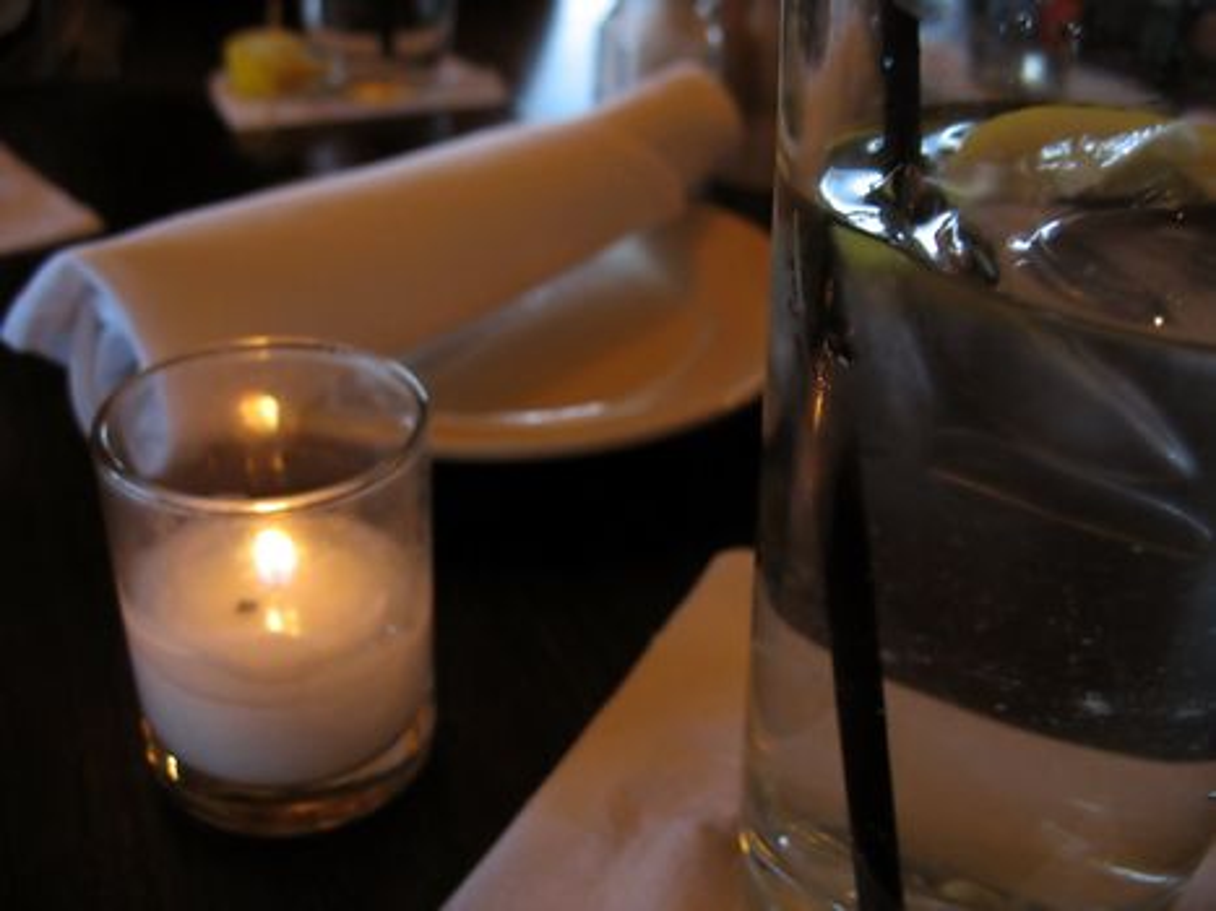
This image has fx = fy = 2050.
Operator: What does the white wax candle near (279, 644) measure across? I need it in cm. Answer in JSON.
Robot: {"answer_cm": 5}
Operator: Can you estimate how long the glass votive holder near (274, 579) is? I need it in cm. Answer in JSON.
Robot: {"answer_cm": 7}
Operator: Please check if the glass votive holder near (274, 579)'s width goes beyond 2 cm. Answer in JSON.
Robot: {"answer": true}
